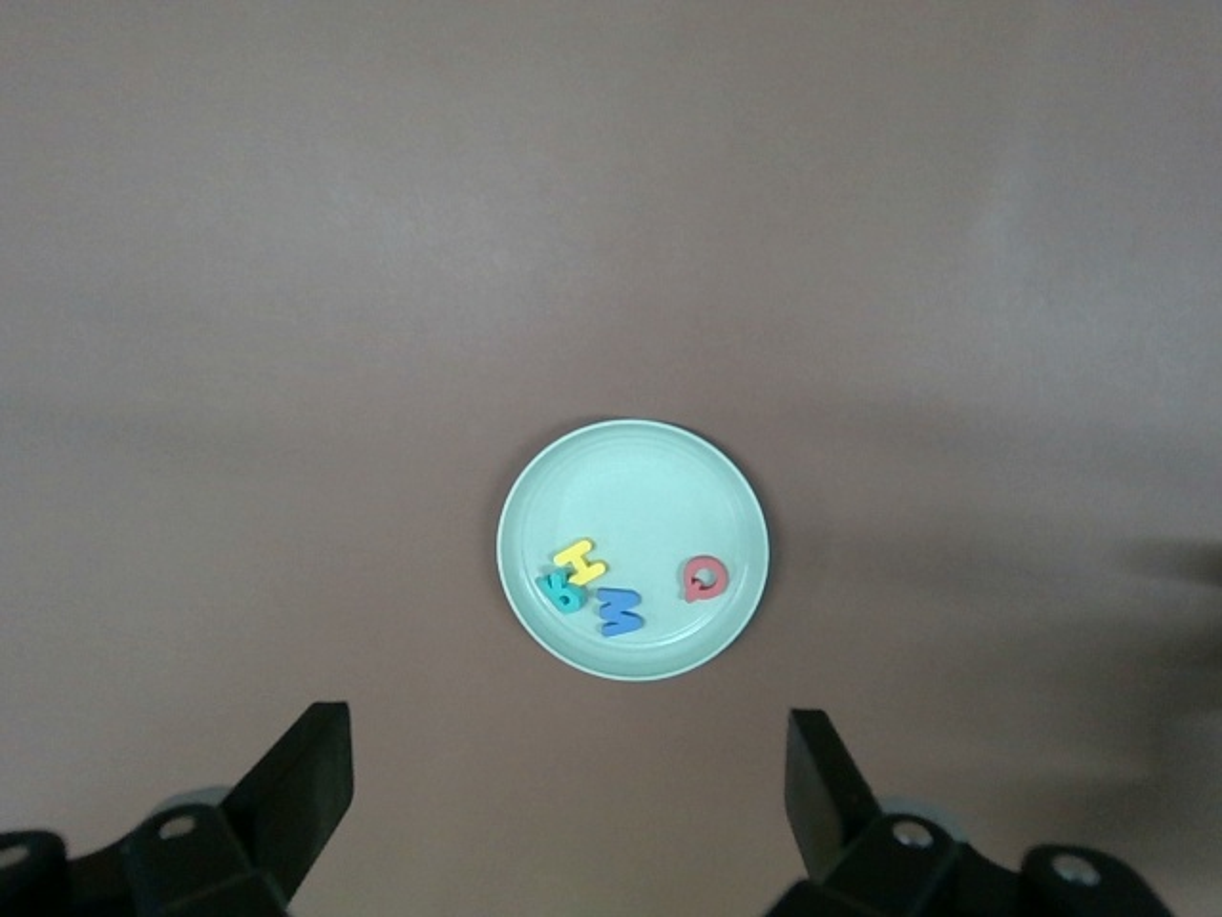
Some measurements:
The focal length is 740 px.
Operator: Is the pale mint-green round plate @ [638, 488] small enough across to fit a 10 cm opening?
Robot: no
